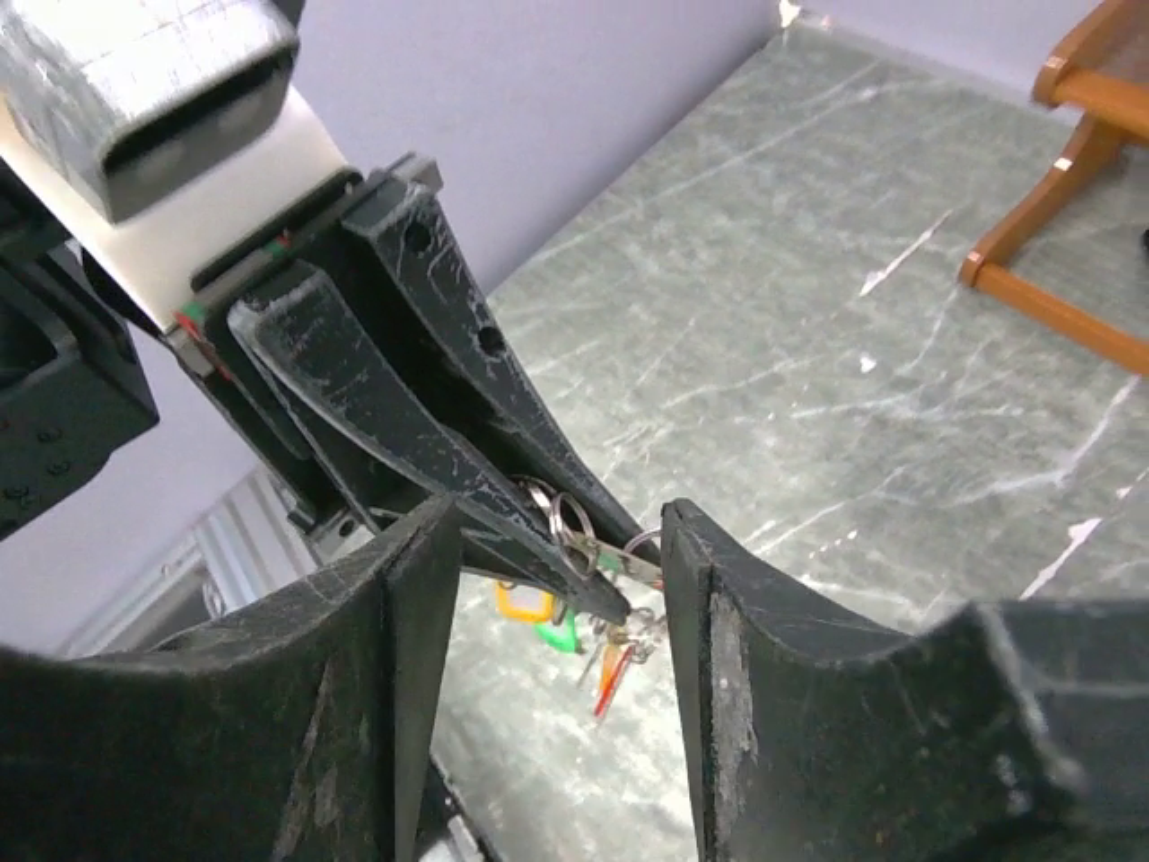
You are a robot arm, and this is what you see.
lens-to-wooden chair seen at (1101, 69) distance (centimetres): 41
